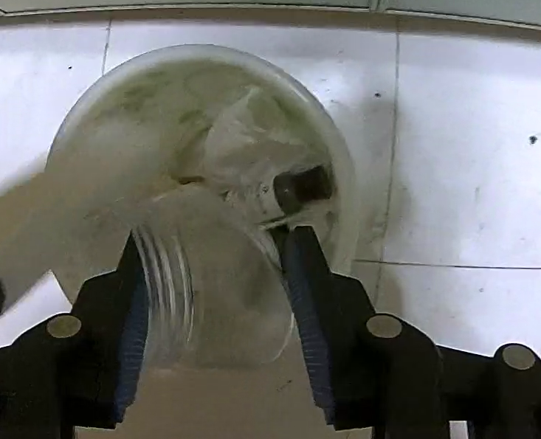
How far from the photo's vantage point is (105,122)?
0.18 m

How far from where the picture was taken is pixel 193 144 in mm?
178

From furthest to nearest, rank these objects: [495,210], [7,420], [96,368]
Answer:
[495,210], [96,368], [7,420]

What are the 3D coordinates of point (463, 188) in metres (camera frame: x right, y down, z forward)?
(0.173, -0.021, 0.381)

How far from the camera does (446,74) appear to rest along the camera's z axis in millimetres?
366

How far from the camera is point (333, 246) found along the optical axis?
0.538 ft

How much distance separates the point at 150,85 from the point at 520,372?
163 millimetres

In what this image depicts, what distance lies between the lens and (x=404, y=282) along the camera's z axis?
1.285 feet

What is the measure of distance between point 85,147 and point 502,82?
1.164 ft

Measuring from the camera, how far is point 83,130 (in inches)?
6.93

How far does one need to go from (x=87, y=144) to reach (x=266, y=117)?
3.00 inches

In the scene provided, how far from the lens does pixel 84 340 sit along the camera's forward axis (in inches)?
3.08

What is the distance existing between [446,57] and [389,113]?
7.4cm

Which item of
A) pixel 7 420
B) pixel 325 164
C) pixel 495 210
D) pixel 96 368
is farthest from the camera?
pixel 495 210

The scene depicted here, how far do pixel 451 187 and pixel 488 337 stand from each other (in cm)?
14.8

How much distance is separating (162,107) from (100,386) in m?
0.13

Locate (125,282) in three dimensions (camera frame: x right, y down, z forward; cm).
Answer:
(-3.2, 1.5, 10.0)

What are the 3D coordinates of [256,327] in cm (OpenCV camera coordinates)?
(-0.4, 3.8, 15.8)

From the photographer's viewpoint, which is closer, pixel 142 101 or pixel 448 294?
pixel 142 101

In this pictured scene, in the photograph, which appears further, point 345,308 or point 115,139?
point 115,139

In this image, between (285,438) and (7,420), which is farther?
(285,438)

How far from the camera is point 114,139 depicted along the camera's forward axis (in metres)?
0.18

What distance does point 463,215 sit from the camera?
0.38 meters
